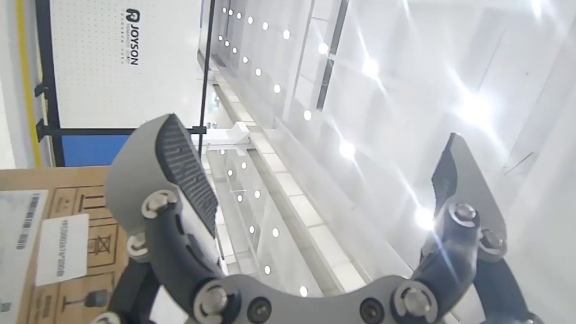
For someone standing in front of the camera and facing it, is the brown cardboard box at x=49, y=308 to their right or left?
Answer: right
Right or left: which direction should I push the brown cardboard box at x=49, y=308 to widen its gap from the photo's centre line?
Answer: left
